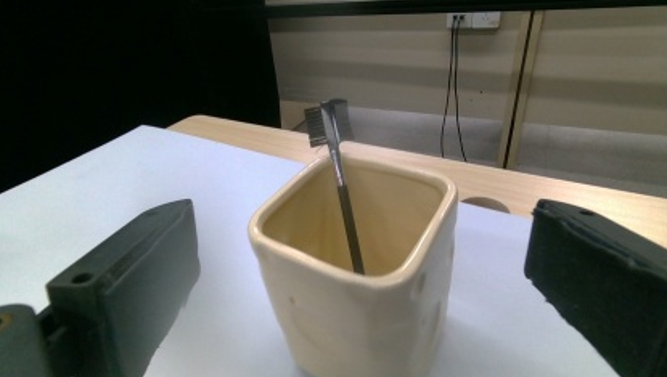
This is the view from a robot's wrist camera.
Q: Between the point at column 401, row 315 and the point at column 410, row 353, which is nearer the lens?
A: The point at column 401, row 315
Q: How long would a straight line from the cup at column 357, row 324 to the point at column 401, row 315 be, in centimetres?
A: 1.9 centimeters
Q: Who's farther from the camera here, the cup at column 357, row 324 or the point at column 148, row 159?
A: The point at column 148, row 159
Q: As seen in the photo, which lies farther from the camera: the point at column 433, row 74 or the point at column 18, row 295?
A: The point at column 433, row 74
